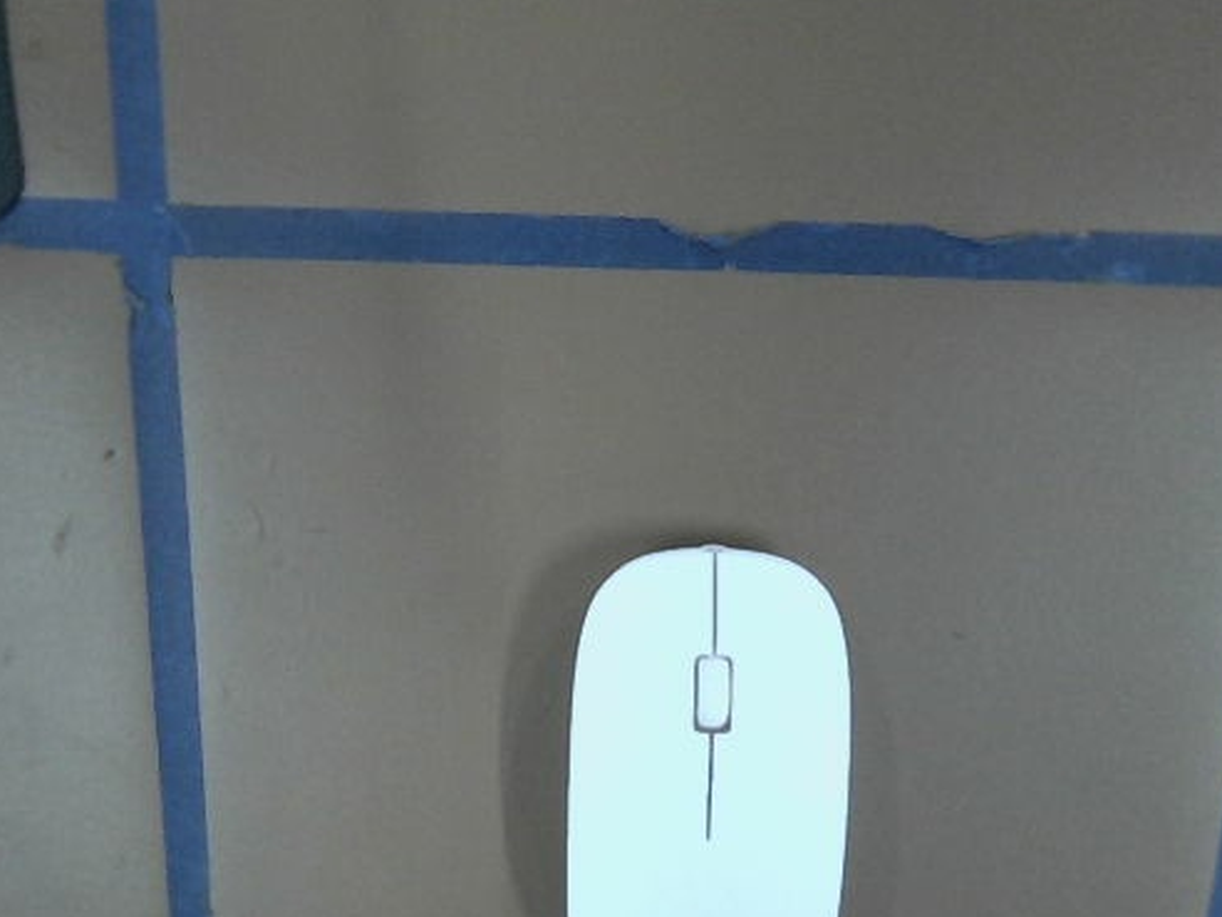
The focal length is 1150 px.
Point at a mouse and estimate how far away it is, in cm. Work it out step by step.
Position in the image: (710, 695)
Endpoints: (568, 784), (845, 794)
Apparent size = sqrt((845 - 568)^2 + (794 - 784)^2) = 277 px
Physical size ≈ 5.7 cm
Distance = focal length * physical size / apparent size = 1150 * 5.7 / 277 = 23.7 cm
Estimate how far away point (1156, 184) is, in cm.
22.5
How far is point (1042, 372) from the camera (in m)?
0.234
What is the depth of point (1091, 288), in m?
0.230
